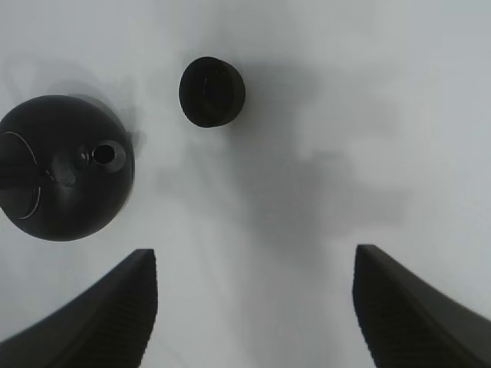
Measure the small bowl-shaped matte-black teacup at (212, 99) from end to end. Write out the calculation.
Physical size ≈ 4.9 cm
Endpoints: (212, 57), (212, 126)
Size in pixels = 126 - 57 = 69 px
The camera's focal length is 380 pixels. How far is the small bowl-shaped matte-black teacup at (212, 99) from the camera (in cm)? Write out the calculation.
Depth = focal length * physical size / size in pixels = 380 * 4.9 / 69 = 27.0 cm
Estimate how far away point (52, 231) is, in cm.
31.4
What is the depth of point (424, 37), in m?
0.23
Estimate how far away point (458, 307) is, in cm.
8.1
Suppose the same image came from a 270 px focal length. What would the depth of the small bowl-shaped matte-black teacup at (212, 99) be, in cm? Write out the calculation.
Depth = focal length * physical size / size in pixels = 270 * 4.9 / 69 = 19.2 cm
